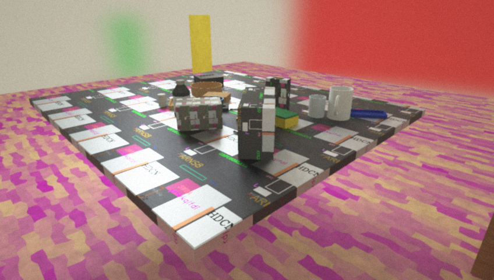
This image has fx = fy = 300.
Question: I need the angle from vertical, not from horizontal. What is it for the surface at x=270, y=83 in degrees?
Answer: 0

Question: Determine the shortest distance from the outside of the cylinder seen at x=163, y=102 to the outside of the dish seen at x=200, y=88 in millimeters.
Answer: 164

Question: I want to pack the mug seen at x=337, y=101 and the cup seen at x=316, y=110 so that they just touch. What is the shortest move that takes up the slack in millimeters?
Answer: 9

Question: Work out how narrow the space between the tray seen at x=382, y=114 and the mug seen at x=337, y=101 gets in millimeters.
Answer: 8

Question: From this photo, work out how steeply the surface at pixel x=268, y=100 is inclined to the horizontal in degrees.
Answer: 0

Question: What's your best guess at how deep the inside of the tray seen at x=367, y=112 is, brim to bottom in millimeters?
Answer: 10

